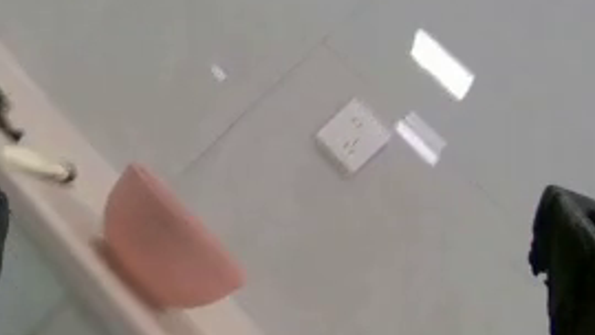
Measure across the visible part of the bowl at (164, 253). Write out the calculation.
Physical size ≈ 11.9 cm
Endpoints: (110, 196), (210, 301)
Size in the image = √((210 - 110)² + (301 - 196)²) = 145 px
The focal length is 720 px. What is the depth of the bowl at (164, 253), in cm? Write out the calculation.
Depth = focal length · physical size / size in the image = 720 · 11.9 / 145 = 59.1 cm
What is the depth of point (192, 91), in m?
1.18
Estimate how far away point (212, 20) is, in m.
1.19
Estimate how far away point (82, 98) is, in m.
1.22
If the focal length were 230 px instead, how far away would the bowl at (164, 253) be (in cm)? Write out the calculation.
Depth = focal length · physical size / size in the image = 230 · 11.9 / 145 = 18.9 cm
